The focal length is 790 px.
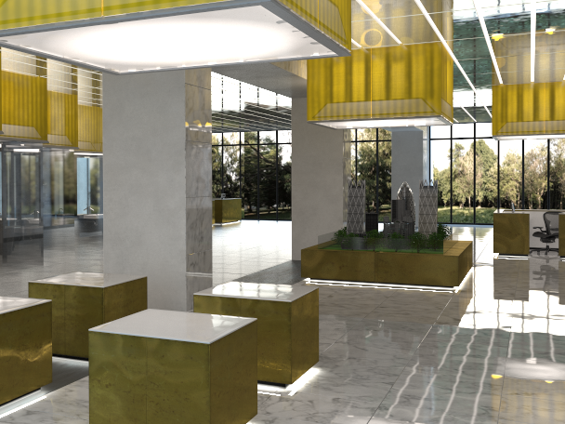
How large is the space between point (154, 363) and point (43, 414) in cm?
193

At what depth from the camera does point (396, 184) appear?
4944cm

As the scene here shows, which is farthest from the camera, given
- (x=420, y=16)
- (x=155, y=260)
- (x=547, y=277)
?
(x=547, y=277)

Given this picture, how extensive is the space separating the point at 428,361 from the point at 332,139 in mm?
15185

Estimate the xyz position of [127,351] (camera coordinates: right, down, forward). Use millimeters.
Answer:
(-1481, 1393, 7826)

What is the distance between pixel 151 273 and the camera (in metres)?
14.3

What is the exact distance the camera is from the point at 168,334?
789 cm

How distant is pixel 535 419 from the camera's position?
399 inches

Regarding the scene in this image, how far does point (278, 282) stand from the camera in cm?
2177

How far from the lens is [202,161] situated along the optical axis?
1485cm

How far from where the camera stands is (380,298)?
63.4ft

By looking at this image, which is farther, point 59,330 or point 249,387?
point 59,330

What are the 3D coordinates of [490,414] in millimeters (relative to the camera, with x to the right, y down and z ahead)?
(2208, 2283, 10229)

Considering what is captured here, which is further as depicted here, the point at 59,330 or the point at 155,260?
the point at 155,260

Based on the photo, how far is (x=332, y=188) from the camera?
2748 cm

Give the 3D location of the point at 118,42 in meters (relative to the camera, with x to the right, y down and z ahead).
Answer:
(-1.67, -1.81, 8.35)

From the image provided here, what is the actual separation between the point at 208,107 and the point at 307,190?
41.8 feet

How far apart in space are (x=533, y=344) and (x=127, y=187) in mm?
7007

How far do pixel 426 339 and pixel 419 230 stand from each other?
934 cm

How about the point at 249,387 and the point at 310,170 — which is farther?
the point at 310,170

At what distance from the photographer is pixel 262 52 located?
377 inches

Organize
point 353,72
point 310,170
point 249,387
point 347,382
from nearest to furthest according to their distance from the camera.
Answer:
point 249,387
point 347,382
point 353,72
point 310,170

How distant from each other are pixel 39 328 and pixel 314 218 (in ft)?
61.2
